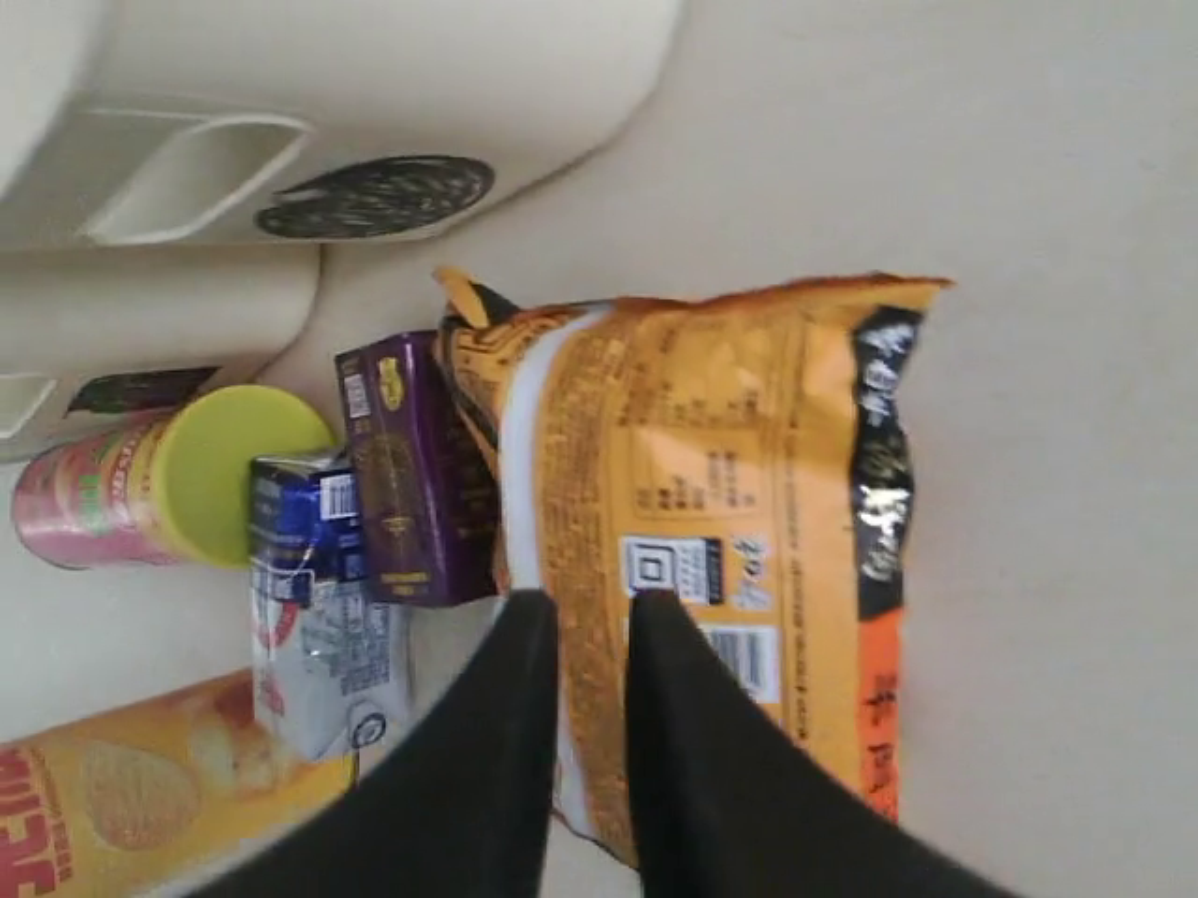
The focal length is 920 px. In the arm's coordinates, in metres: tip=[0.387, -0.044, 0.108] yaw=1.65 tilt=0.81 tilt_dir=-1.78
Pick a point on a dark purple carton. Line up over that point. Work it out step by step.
Dark purple carton: pixel (425, 485)
Where the gripper would land: (952, 512)
Error right in the picture ~ -0.152 m
Error up in the picture ~ -0.017 m (measured in the arm's xy plane; from this camera angle, the point appears above the landing spot)
Picture right, in the arm's axes = (cos(yaw), sin(yaw)) = (cos(1.65), sin(1.65)) = (-0.079, 0.997)
Picture up, in the arm's axes = (-sin(yaw), cos(yaw)) = (-0.997, -0.079)
Move = error right * picture right + error up * picture up = -0.152 * (-0.079, 0.997) + (-0.017) * (-0.997, -0.079) = (0.029, -0.150) m
Goal = tip + move = (0.387, -0.044) + (0.029, -0.150) = (0.416, -0.194) m
Length of the move = sqrt(0.029**2 + (-0.150)**2) = 0.153 m
Lined up before the move (within 0.02 m)? 0.153 >= 0.02, so no
